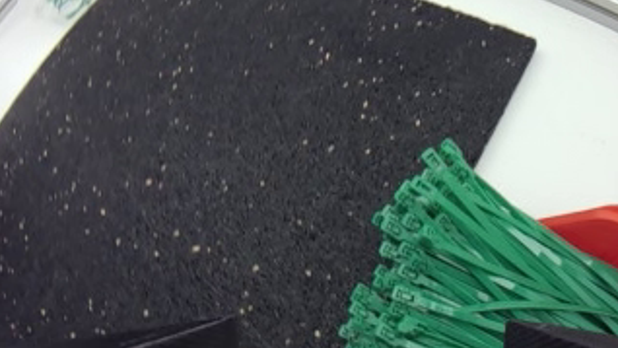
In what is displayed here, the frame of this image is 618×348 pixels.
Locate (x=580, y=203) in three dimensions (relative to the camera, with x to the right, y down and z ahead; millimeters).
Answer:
(219, 20, 311)

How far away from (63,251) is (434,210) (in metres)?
0.37

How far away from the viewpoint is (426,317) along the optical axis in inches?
8.88

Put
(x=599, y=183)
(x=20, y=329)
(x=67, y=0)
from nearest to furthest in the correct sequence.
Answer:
1. (x=599, y=183)
2. (x=20, y=329)
3. (x=67, y=0)

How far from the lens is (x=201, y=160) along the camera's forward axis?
404 mm

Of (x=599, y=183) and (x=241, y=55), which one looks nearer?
(x=599, y=183)

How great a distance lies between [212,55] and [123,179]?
161mm

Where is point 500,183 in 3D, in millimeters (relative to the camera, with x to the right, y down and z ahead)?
(154, 6, 334)

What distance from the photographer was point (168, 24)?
0.51 metres

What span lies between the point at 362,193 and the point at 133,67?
0.33 m

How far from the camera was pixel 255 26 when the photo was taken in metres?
0.47

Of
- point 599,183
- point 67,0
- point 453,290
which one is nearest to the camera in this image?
point 453,290

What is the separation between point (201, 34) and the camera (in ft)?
1.59

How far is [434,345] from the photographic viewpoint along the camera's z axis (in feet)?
0.73

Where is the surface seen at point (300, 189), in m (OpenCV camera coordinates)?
(-0.007, 0.013, 0.365)

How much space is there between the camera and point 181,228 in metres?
0.38

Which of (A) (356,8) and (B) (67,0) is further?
(B) (67,0)

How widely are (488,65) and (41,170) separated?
0.50 metres

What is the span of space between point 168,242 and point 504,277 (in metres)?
0.28

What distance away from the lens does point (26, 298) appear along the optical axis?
0.39 m

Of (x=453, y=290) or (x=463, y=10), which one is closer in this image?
(x=453, y=290)

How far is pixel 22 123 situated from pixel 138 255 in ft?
1.05

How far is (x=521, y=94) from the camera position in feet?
1.21
